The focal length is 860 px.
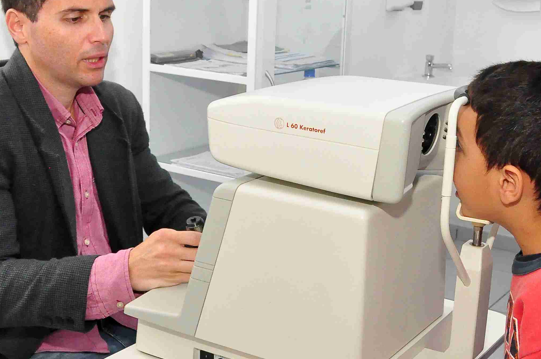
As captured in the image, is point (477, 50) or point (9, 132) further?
point (477, 50)

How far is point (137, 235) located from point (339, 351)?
0.75m

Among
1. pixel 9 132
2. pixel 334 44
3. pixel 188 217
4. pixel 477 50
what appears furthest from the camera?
pixel 477 50

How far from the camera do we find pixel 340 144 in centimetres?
111

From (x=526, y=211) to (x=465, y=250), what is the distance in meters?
0.14

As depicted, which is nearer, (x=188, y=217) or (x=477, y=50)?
(x=188, y=217)

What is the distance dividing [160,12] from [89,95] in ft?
2.91

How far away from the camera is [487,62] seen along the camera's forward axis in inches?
156

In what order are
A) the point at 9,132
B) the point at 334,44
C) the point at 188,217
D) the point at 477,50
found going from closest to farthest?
1. the point at 9,132
2. the point at 188,217
3. the point at 334,44
4. the point at 477,50

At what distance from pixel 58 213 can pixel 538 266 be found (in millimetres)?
888

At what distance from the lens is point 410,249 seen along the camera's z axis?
1201 mm

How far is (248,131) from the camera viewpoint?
3.94ft

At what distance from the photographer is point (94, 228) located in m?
1.69

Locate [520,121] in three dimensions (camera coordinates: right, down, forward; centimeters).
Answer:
(32, -7, 106)

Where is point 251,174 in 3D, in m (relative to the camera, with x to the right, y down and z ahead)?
(-0.03, -0.01, 1.26)

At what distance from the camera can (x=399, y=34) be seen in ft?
12.1

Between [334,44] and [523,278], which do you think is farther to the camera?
[334,44]

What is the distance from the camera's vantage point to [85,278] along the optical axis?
139 cm

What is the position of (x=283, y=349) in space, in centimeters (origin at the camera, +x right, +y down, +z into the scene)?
(2, 23, 119)

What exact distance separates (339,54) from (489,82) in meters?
1.73

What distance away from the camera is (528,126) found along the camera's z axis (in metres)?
1.06

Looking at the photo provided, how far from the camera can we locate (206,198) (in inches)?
108

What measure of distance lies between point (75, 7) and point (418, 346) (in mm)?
870
